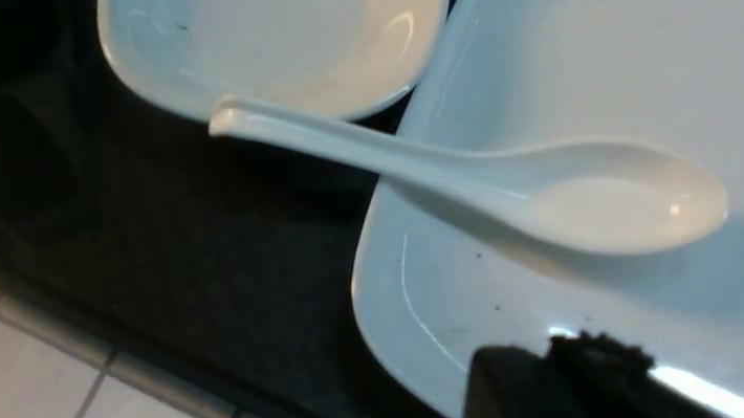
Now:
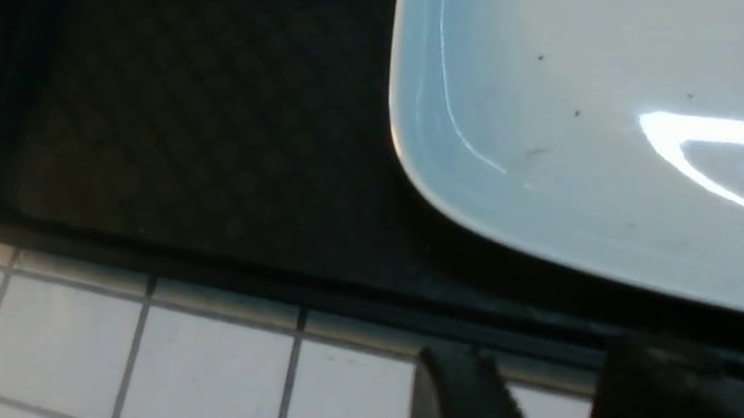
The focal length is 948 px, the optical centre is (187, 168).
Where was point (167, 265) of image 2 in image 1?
[131, 342]
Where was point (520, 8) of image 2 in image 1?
[472, 210]
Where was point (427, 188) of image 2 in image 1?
[368, 334]
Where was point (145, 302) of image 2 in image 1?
[102, 370]
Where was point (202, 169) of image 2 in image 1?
[182, 269]
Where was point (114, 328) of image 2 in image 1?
[69, 386]
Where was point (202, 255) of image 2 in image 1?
[164, 342]
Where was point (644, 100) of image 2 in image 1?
[553, 311]
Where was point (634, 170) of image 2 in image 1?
hidden
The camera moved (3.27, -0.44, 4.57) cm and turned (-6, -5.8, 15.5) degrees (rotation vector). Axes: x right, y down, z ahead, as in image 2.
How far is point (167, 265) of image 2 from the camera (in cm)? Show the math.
In image 1: (131, 342)
Lens distortion: small
With the camera's turn undone = (131, 342) rotated by (6, 5.8, -15.5) degrees = (261, 238)
Disparity in x = 261 - 167 = 94 px
Pixels from centre = 261 - 187 = 74 px
Depth = (focal length * move right - pixels from centre * move ahead) / disparity = (948 * 3.27 - 74 * 4.57) / 94 = (3099.96 - 338.18) / 94 = 2761.78 / 94 = 29.4 cm
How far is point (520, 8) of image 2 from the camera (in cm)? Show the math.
In image 1: (472, 210)
Lens distortion: small
With the camera's turn undone = (472, 210) rotated by (6, 5.8, -15.5) degrees = (568, 17)
Disparity in x = 568 - 520 = 48 px
Pixels from centre = 568 - 187 = 381 px
Depth = (focal length * move right - pixels from centre * move ahead) / disparity = (948 * 3.27 - 381 * 4.57) / 48 = (3099.96 - 1741.17) / 48 = 1358.79 / 48 = 28.3 cm
